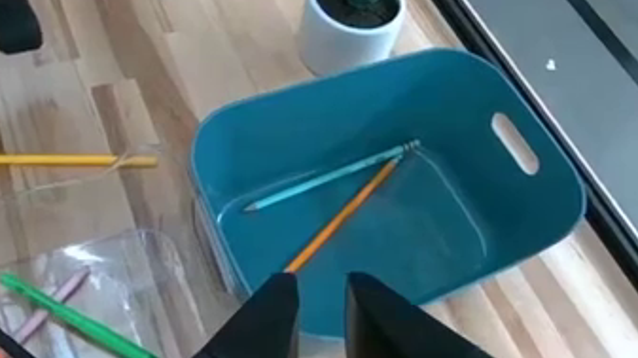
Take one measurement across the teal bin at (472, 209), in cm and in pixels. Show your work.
True size ≈ 20.9 cm
Edge pixels: (343, 74), (429, 300)
Apparent size = √((429 − 343)² + (300 − 74)²) = 242 px
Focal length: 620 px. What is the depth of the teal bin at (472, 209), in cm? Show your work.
Distance from the camera = focal length × true size / apparent size = 620 × 20.9 / 242 = 53.5 cm
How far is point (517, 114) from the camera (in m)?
0.509
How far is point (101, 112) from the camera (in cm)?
58.0
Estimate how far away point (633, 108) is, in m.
1.928
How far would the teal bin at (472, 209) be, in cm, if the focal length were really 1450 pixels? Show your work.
Distance from the camera = focal length × true size / apparent size = 1450 × 20.9 / 242 = 125.2 cm
